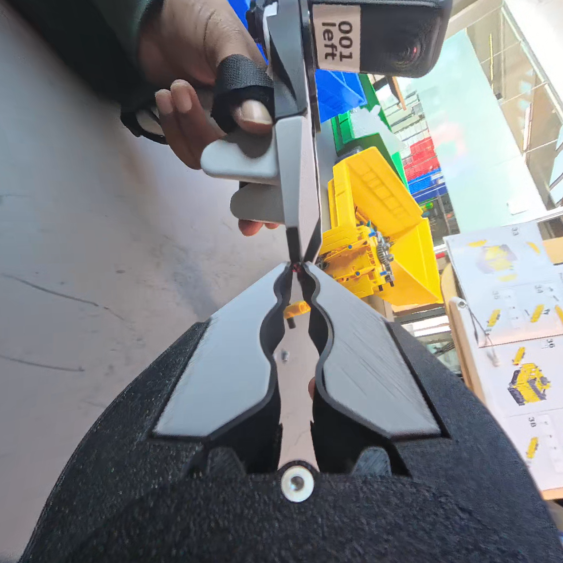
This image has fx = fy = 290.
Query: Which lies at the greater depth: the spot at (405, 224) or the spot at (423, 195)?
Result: the spot at (423, 195)
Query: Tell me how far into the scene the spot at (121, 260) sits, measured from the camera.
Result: The depth is 20.0 cm.
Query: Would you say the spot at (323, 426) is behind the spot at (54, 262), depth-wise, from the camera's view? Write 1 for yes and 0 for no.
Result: 0
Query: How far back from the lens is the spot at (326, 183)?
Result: I'd say 57.4 cm.
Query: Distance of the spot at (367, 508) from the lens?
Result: It's roughly 4.6 cm from the lens.
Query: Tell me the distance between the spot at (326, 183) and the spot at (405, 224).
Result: That's roughly 24.6 cm.
